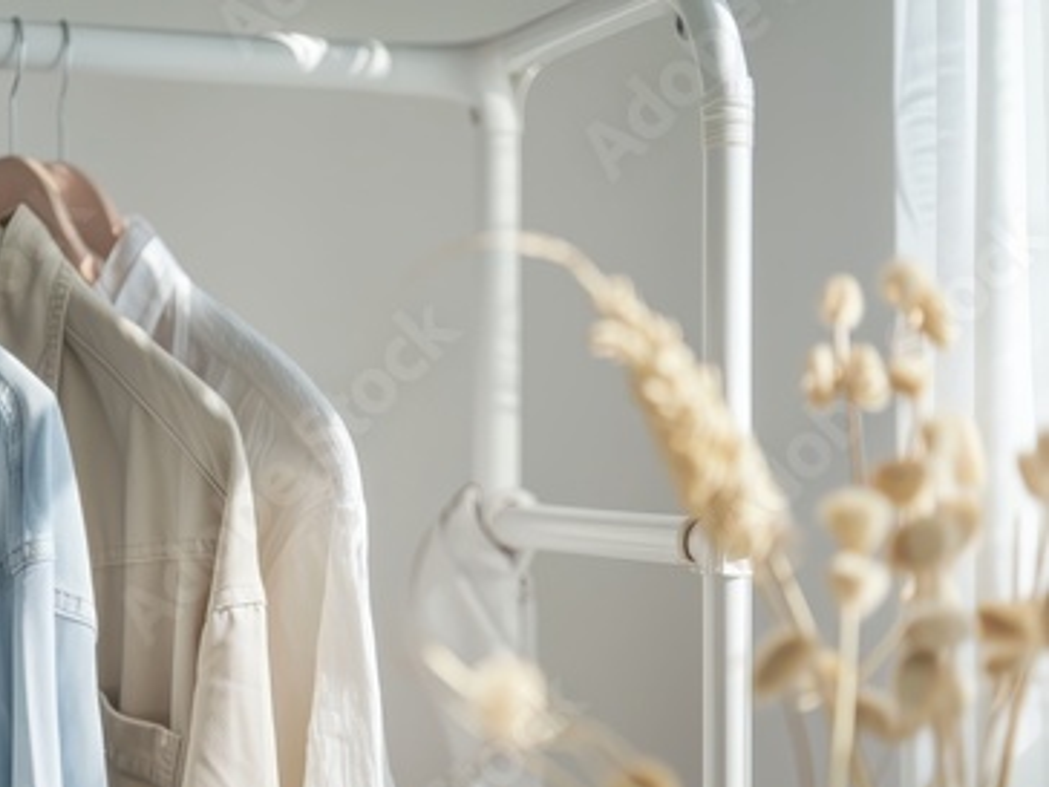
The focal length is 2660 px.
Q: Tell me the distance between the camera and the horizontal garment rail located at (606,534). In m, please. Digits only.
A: 1.97
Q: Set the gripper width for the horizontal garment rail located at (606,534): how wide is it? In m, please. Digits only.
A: 0.03
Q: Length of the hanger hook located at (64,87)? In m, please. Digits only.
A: 0.11
